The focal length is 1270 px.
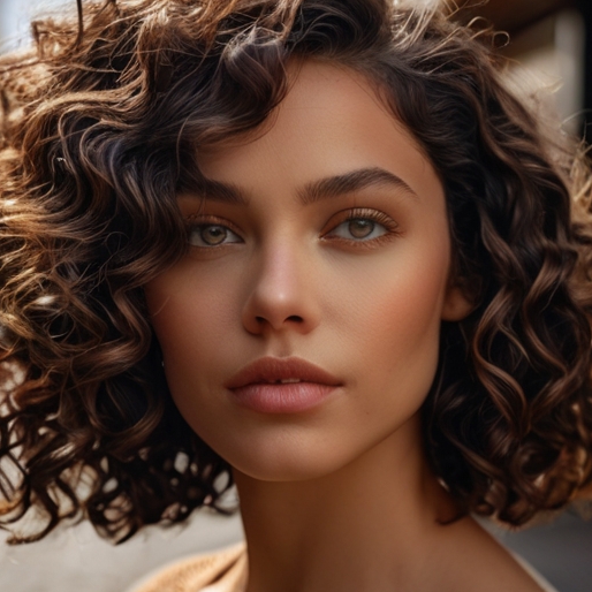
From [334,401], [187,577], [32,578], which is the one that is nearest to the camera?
[334,401]

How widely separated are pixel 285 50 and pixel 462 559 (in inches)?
22.1

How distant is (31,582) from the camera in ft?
23.0

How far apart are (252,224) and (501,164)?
1.08 ft

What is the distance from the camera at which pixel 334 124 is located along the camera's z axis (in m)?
1.31

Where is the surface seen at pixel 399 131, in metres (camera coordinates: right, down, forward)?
(0.11, -0.17, 1.35)

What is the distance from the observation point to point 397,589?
1360 mm

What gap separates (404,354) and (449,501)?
217mm

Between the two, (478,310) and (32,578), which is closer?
(478,310)

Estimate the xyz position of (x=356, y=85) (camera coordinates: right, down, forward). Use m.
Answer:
(0.06, -0.22, 1.34)

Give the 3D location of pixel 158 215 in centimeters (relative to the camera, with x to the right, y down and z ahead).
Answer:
(-14, -8, 132)

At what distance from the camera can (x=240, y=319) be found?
1286mm

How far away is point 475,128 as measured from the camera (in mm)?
1457

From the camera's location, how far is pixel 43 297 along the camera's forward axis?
4.78 feet

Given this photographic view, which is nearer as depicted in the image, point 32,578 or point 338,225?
point 338,225

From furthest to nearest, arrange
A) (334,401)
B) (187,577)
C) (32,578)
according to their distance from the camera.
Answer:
(32,578), (187,577), (334,401)

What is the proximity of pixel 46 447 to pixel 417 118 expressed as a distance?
661 mm

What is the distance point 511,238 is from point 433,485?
0.97ft

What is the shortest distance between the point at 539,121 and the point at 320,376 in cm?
52

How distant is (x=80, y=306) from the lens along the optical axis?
1.43 m

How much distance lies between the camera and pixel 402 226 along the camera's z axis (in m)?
1.33

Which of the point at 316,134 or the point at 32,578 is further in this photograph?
the point at 32,578

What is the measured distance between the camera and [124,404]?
1.53 metres
